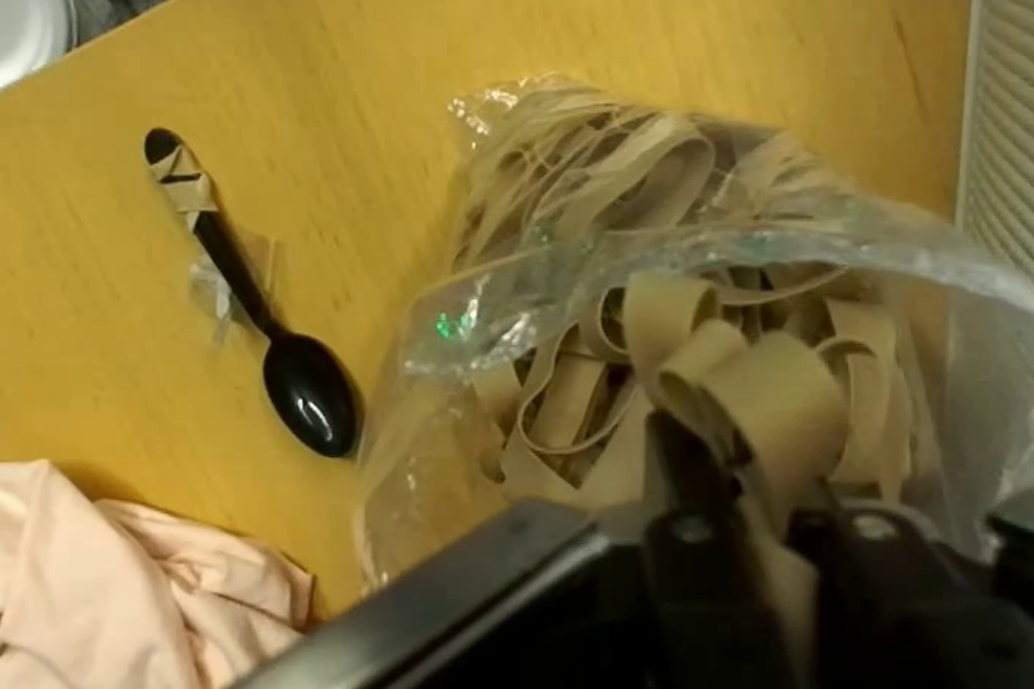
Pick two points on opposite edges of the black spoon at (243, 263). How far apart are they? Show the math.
Real size ≈ 15.1 cm
Opposite edges: (176, 135), (344, 455)
Size in the image = √((344 - 176)² + (455 - 135)²) = 361 px
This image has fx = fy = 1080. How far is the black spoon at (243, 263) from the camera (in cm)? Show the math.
Depth = focal length × real size / size in the image = 1080 × 15.1 / 361 = 45.2 cm
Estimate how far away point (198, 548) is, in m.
0.498
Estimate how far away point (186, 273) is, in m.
0.473
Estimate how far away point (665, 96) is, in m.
0.398
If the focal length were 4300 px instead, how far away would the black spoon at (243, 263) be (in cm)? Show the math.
Depth = focal length × real size / size in the image = 4300 × 15.1 / 361 = 179.9 cm
